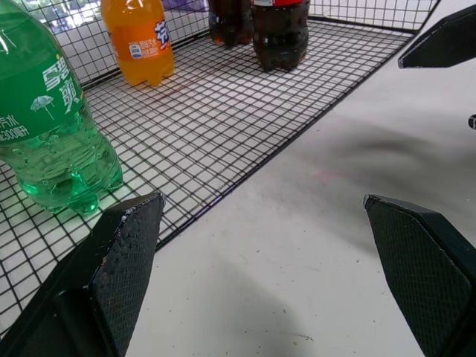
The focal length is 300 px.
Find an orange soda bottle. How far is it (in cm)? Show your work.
Pixel: (136, 26)
Edges: (113, 46), (168, 34)
Apparent span = sqrt((168 - 113)^2 + (46 - 34)^2) = 56 px
Real span ≈ 5.8 cm
Depth = focal length * real span / apparent span = 300 * 5.8 / 56 = 31.1 cm
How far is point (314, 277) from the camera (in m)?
0.152
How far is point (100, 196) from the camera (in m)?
0.211
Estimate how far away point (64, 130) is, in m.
0.172
